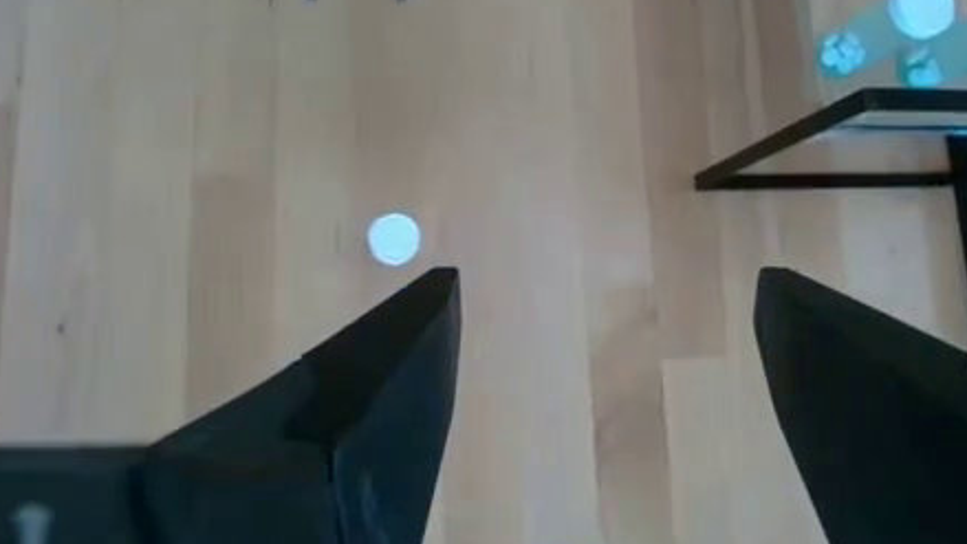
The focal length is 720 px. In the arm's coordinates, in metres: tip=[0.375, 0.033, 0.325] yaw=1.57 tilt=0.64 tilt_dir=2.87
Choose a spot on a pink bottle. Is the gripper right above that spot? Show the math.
Pink bottle: at (395, 243)
Spot straight below the gripper: (437, 353)
Gap right in the picture ≈ -0.029 m
Gap up in the picture ≈ 0.055 m
Picture right, in the arm's axes = (cos(yaw), sin(yaw)) = (cos(1.57), sin(1.57)) = (0.001, 1.000)
Picture up, in the arm's axes = (-sin(yaw), cos(yaw)) = (-1.000, 0.001)
Move = gap right × picture right + gap up × picture up = -0.029 × (0.001, 1.000) + 0.055 × (-1.000, 0.001) = (-0.055, -0.029) m
Goal = tip + move = (0.375, 0.033) + (-0.055, -0.029) = (0.320, 0.004) m
Distance to move = √((-0.055)² + (-0.029)²) = 0.062 m
Lined up (within 0.02 m)? 0.062 ≥ 0.02, so no
